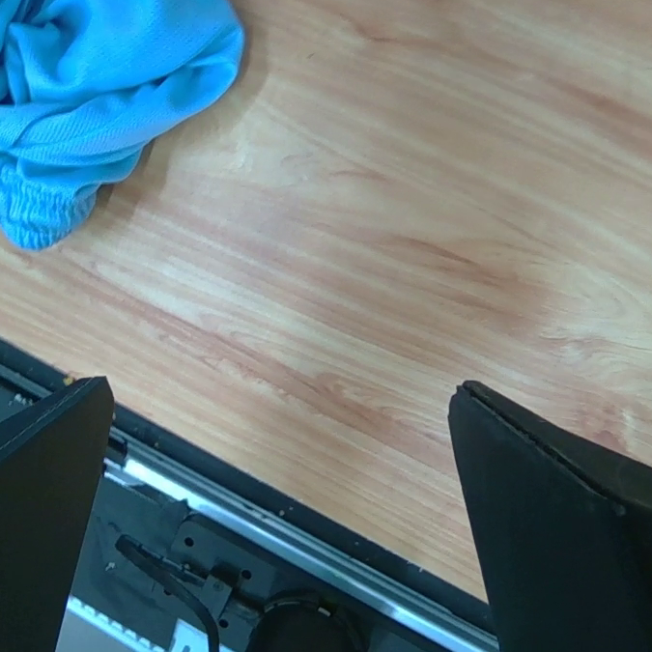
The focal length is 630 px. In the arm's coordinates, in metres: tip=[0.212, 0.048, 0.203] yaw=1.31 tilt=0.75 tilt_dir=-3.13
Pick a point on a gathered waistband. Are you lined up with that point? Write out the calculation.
Gathered waistband: pixel (30, 209)
Spot straight below the gripper: (367, 297)
Gap right in the image ≈ -0.170 m
Gap up in the image ≈ 0.048 m
Image right, in the arm's axes = (cos(yaw), sin(yaw)) = (cos(1.31), sin(1.31)) = (0.258, 0.966)
Image up, in the arm's axes = (-sin(yaw), cos(yaw)) = (-0.966, 0.258)
Move = gap right * image right + gap up * image up = -0.170 * (0.258, 0.966) + 0.048 * (-0.966, 0.258) = (-0.090, -0.152) m
Goal = tip + move = (0.212, 0.048) + (-0.090, -0.152) = (0.122, -0.104) m
Distance to move = sqrt((-0.090)^2 + (-0.152)^2) = 0.177 m
Lined up (within 0.02 m)? 0.177 >= 0.02, so no
